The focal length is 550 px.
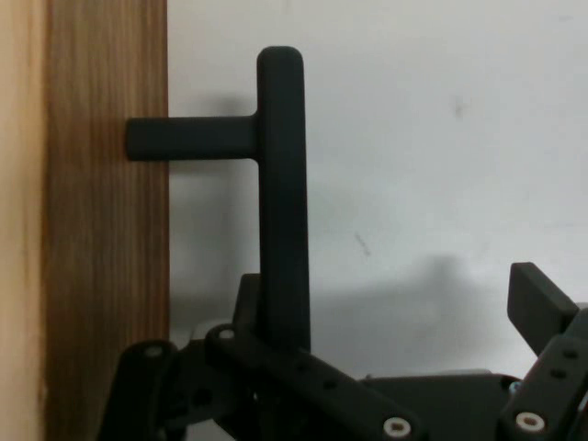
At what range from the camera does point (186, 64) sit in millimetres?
231

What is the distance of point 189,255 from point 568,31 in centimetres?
17.8

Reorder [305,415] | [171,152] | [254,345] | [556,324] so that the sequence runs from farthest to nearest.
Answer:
[171,152], [556,324], [254,345], [305,415]

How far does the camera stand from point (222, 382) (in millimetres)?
129

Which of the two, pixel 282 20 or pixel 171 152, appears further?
pixel 282 20

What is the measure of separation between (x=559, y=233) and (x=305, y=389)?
0.155 metres

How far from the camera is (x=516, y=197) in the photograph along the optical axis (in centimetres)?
22.2

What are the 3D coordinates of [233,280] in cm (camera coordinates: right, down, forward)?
(-2.4, 2.4, 22.1)

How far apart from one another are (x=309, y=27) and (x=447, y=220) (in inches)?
3.84

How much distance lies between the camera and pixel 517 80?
0.226 metres

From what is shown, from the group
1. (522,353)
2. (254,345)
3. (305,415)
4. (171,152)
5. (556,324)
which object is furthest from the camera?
(522,353)

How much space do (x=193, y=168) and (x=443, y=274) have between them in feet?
0.356

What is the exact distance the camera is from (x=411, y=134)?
226 millimetres

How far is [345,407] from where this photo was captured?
3.94 inches

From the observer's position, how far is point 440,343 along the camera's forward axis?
21.7 cm

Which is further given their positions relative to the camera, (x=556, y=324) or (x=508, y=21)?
(x=508, y=21)

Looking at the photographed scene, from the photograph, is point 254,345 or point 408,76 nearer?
point 254,345

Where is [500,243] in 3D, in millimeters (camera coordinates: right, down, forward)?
(81, 10, 220)

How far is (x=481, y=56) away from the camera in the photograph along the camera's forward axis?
0.228 meters

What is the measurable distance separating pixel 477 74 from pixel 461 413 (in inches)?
6.31

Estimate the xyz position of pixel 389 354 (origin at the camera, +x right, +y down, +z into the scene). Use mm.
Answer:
(37, 53, 217)

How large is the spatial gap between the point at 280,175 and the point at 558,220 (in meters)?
0.127

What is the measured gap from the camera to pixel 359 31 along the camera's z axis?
0.230 metres
